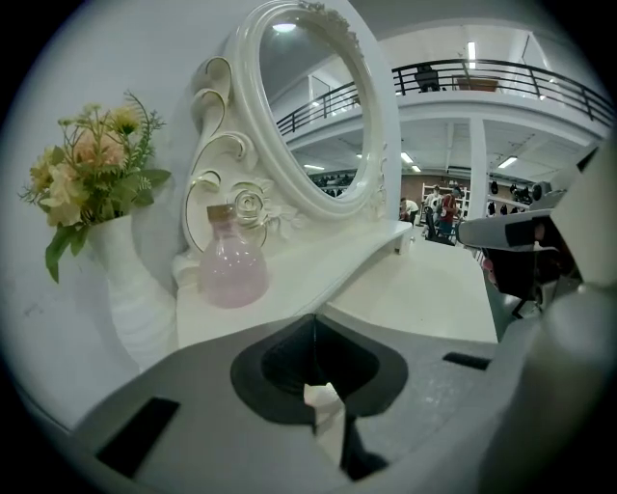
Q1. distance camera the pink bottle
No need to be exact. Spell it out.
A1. fourteen centimetres

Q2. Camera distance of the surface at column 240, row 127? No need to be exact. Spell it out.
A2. sixteen centimetres

